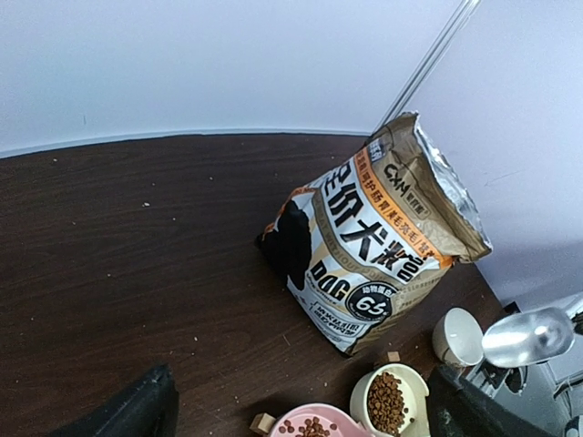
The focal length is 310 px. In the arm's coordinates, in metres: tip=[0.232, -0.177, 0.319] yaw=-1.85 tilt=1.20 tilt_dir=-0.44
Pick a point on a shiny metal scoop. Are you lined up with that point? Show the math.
Shiny metal scoop: pixel (525, 339)
Going straight down, the gripper lands at: (203, 429)
Error right in the image ≈ 0.293 m
Error up in the image ≈ 0.063 m
Image right, in the arm's axes = (cos(yaw), sin(yaw)) = (cos(-1.85), sin(-1.85)) = (-0.276, -0.961)
Image up, in the arm's axes = (-sin(yaw), cos(yaw)) = (0.961, -0.276)
Move = error right × image right + error up × image up = 0.293 × (-0.276, -0.961) + 0.063 × (0.961, -0.276) = (-0.020, -0.299) m
New position = tip + move = (0.232, -0.177) + (-0.020, -0.299) = (0.212, -0.476) m
Distance to move = √((-0.020)² + (-0.299)²) = 0.300 m
Lined up (within 0.02 m)? 0.300 ≥ 0.02, so no
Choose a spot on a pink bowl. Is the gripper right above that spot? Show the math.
Pink bowl: pixel (329, 414)
Going straight down, the gripper lands at: (203, 429)
Error right in the image ≈ 0.152 m
Error up in the image ≈ 0.030 m
Image right, in the arm's axes = (cos(yaw), sin(yaw)) = (cos(-1.85), sin(-1.85)) = (-0.276, -0.961)
Image up, in the arm's axes = (-sin(yaw), cos(yaw)) = (0.961, -0.276)
Move = error right × image right + error up × image up = 0.152 × (-0.276, -0.961) + 0.030 × (0.961, -0.276) = (-0.013, -0.154) m
New position = tip + move = (0.232, -0.177) + (-0.013, -0.154) = (0.219, -0.331) m
Distance to move = √((-0.013)² + (-0.154)²) = 0.155 m
Lined up (within 0.02 m)? 0.155 ≥ 0.02, so no
